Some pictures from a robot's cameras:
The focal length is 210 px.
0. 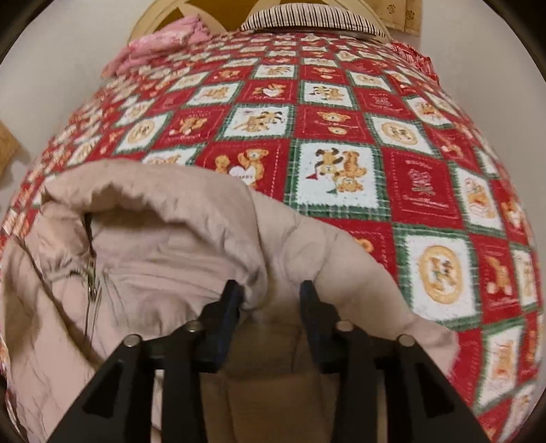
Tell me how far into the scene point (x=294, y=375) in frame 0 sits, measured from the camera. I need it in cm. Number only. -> 9.0
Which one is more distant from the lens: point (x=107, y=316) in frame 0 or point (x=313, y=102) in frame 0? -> point (x=313, y=102) in frame 0
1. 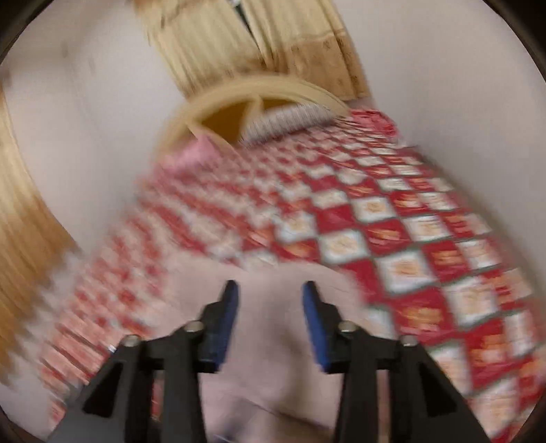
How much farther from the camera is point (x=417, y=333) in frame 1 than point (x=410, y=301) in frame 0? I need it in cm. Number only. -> 8.2
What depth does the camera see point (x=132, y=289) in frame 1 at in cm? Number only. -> 53.8
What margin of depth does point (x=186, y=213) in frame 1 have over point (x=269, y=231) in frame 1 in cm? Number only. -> 32.8
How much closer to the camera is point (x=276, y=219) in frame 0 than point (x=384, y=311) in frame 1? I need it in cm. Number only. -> 12.4
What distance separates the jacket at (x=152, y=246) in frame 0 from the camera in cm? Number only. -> 13.5
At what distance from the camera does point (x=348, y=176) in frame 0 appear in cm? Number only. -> 18.5
